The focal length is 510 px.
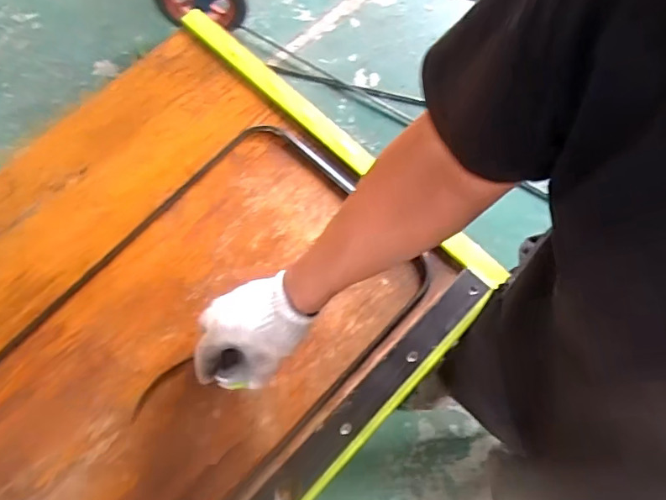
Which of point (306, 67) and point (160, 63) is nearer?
point (160, 63)

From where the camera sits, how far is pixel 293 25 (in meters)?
1.78

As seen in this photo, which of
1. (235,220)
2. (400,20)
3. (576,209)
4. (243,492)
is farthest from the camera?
(400,20)

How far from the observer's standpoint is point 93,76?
169.6 cm

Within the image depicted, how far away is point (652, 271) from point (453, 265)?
469mm

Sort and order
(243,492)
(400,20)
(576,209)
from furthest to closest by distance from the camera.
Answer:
1. (400,20)
2. (243,492)
3. (576,209)

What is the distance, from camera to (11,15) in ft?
5.69

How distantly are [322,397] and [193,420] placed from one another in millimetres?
166

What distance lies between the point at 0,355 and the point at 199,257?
11.27 inches

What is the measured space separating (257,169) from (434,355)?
0.36m

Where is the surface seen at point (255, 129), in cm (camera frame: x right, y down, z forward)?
(-11.7, -18.1, 74.6)

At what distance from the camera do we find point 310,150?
2.418 feet

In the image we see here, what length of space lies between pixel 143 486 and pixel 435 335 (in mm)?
404

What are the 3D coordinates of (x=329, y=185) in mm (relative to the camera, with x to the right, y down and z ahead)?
(-6, -93, 721)

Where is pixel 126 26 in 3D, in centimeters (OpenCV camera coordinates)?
(-74.8, -80.7, 175.4)

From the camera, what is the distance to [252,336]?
541 millimetres

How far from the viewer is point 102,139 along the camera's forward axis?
0.73m

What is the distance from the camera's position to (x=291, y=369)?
65.8cm

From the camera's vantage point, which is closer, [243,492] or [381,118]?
[243,492]

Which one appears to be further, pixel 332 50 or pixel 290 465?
pixel 332 50

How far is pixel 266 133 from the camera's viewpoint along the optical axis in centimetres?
74.6

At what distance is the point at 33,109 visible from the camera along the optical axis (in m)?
1.61

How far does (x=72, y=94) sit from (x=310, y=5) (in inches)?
35.42
